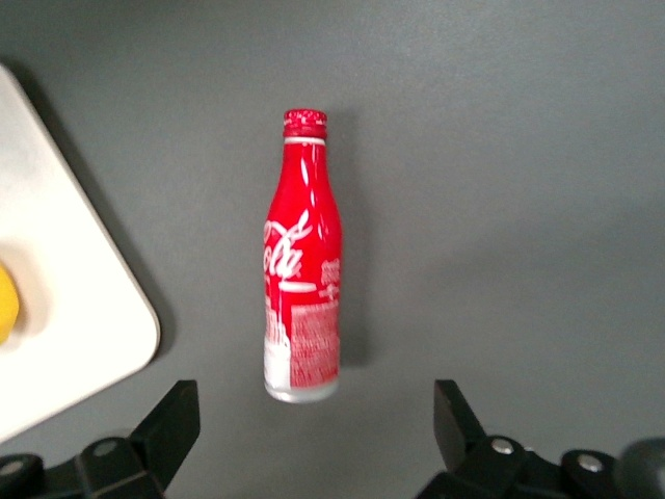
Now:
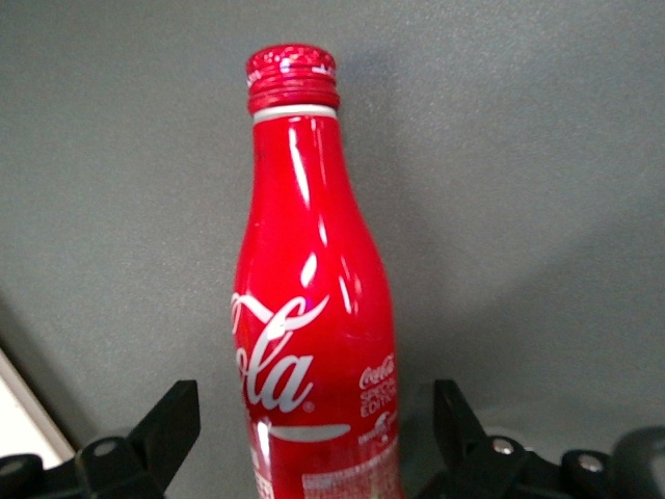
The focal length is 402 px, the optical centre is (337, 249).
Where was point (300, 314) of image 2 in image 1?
[299, 233]
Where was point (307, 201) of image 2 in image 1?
[306, 183]
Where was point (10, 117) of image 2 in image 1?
[137, 114]
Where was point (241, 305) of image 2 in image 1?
[271, 225]
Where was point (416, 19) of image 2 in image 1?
[371, 94]
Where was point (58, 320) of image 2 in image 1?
[152, 235]
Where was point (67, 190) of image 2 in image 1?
[166, 160]
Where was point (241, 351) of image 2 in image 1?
[268, 247]
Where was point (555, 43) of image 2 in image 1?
[438, 117]
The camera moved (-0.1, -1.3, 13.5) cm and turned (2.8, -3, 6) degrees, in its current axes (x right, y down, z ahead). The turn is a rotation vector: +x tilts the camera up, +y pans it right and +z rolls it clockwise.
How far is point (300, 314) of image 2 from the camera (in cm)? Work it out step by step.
Match in image 1: (299, 233)
Lens distortion: small
With the camera's turn undone = (299, 233) rotated by (-2.8, 3, -6) degrees = (320, 256)
Disparity in y = 256 − 314 = -58 px
Pixels from centre = 256 − 249 = 7 px
Depth = (focal length × move down − pixels from centre × move ahead) / disparity = (402 × (-1.3) − 7 × 13.5) / (-58) = (-522.6 − 94.5) / (-58) = -617.1 / (-58) = 10.6 cm
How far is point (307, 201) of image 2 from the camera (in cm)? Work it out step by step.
Match in image 1: (306, 183)
Lens distortion: small
With the camera's turn undone = (306, 183) rotated by (-2.8, 3, -6) degrees = (322, 206)
Disparity in x = 322 − 307 = 15 px
Pixels from centre = 322 − 337 = -15 px
Depth = (focal length × move right − pixels from centre × move ahead) / disparity = (402 × (-0.1) − (-15) × 13.5) / 15 = (-40.2 − (-202.5)) / 15 = 162.3 / 15 = 10.8 cm
